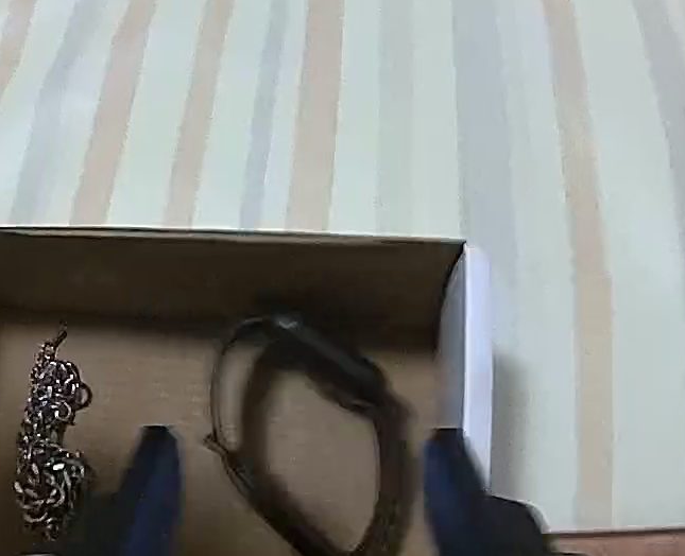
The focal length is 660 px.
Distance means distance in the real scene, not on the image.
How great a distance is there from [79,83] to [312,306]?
0.150m

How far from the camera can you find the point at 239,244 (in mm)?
149

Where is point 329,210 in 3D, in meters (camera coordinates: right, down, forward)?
(-0.004, -0.023, 0.223)

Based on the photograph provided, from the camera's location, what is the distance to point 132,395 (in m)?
0.204

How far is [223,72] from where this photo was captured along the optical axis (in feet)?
0.806

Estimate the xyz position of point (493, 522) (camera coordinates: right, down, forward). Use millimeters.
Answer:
(23, 36, 90)

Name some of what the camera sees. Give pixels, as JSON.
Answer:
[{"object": "dark bracelet", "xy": [317, 439]}, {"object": "silver chain", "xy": [53, 439]}]

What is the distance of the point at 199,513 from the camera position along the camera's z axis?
0.624 ft

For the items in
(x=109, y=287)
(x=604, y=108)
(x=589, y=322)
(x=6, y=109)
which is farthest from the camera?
(x=6, y=109)

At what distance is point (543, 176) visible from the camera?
22.0cm

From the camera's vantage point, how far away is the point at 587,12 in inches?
9.51

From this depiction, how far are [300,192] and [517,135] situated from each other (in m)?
0.081

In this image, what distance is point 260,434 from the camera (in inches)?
7.73

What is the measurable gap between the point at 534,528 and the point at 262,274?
0.099 meters

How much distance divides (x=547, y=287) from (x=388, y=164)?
6.9 cm

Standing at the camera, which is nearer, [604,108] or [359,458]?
[359,458]

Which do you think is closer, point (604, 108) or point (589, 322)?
point (589, 322)

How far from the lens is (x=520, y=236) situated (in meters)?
0.214
